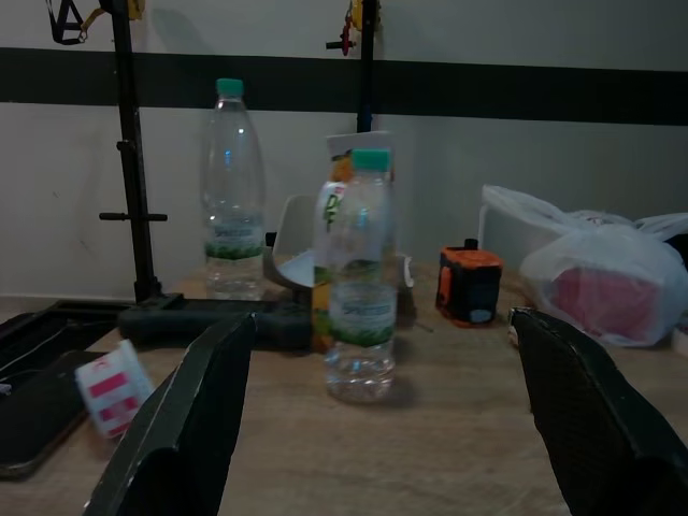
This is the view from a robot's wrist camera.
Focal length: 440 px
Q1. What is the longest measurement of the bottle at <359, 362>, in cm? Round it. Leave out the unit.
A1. 21

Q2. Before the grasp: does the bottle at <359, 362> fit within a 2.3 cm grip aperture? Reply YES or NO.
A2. NO

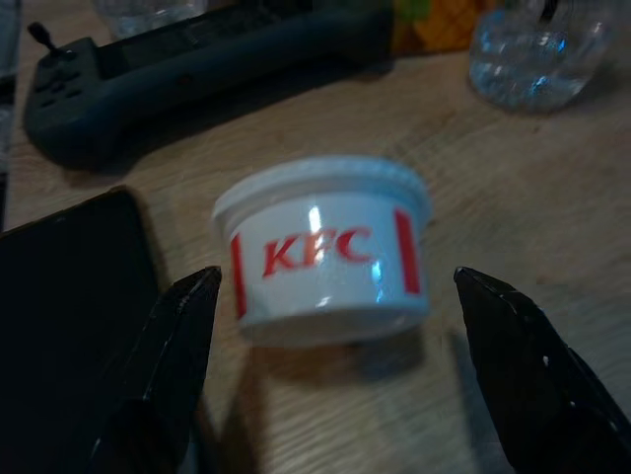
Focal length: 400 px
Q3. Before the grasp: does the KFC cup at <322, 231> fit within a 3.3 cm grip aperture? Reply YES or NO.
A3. NO

